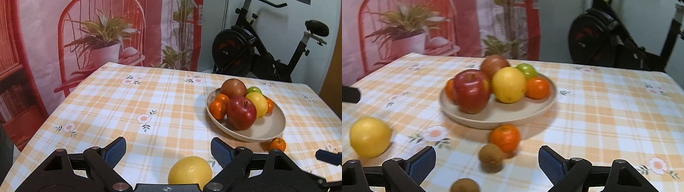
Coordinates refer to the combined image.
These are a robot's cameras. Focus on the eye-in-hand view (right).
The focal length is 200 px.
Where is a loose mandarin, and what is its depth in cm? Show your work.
Position in the image: (505, 137)
Edges: (494, 129), (518, 145)
Span in the image = √((518 − 494)² + (145 − 129)²) = 29 px
True span ≈ 3.4 cm
Distance from the camera = focal length × true span ÷ span in the image = 200 × 3.4 ÷ 29 = 23.4 cm
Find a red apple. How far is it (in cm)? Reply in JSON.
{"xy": [471, 90], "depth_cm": 28.1}
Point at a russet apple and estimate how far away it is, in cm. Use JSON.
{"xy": [495, 65], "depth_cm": 35.3}
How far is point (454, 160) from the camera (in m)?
0.234
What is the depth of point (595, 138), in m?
0.234
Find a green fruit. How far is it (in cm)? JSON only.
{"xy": [527, 70], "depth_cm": 34.1}
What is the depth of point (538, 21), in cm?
102.3
